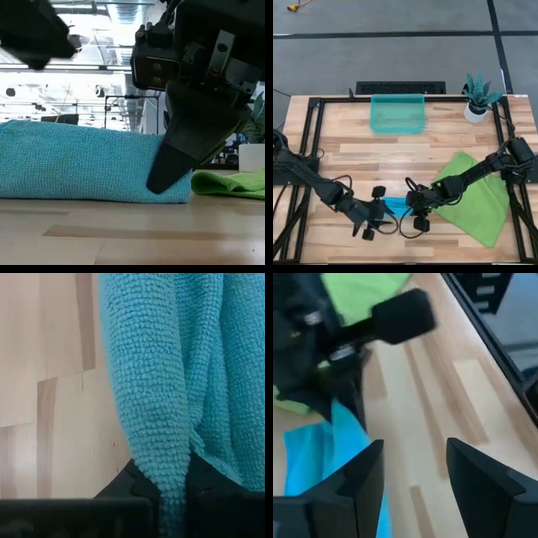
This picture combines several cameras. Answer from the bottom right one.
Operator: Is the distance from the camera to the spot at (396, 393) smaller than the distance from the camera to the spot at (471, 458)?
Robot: no
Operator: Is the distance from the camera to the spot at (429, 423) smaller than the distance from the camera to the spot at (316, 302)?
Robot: no
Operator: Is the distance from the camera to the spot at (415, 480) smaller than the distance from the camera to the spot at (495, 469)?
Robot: no
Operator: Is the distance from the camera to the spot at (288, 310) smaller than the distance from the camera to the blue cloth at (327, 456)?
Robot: yes
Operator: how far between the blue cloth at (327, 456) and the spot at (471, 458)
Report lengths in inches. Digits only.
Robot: 6.5
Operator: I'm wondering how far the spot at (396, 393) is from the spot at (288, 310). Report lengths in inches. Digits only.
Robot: 6.2
